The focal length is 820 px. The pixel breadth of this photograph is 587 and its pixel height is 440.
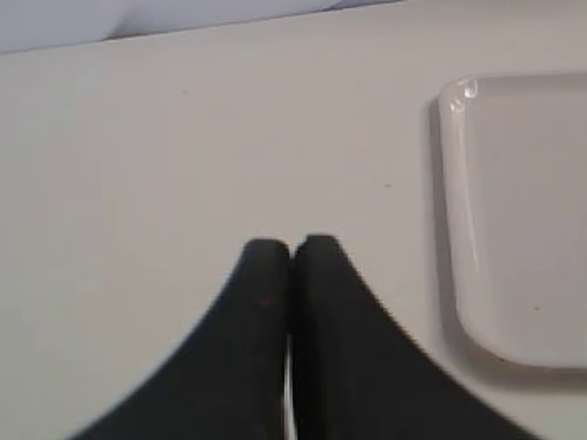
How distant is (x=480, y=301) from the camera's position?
39.7 cm

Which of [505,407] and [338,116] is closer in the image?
[505,407]

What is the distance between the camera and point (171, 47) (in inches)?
26.60

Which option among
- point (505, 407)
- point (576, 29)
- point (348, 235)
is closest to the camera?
point (505, 407)

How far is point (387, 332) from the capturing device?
0.094 m

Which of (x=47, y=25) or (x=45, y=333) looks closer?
(x=45, y=333)

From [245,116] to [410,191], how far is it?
148 mm

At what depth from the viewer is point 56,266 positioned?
1.511ft

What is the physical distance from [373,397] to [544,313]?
0.326 meters

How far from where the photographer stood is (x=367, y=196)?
1.559 feet

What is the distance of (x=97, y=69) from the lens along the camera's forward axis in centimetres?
66.2

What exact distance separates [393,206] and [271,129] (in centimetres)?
12.2

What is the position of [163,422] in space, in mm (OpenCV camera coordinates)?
(-11, 17, 74)

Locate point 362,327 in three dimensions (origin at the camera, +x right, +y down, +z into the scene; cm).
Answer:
(0.8, 1.2, 9.5)

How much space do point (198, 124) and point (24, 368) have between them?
22.2cm

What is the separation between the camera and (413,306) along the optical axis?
400mm

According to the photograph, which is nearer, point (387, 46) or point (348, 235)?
point (348, 235)

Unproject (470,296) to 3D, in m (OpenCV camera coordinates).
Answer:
(0.084, 0.036, 0.400)

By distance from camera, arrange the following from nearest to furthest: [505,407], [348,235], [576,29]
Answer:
1. [505,407]
2. [348,235]
3. [576,29]

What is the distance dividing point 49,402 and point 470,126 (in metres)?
0.293

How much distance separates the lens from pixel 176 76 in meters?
0.632

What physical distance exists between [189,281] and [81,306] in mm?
56

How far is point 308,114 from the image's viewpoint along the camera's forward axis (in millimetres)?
558
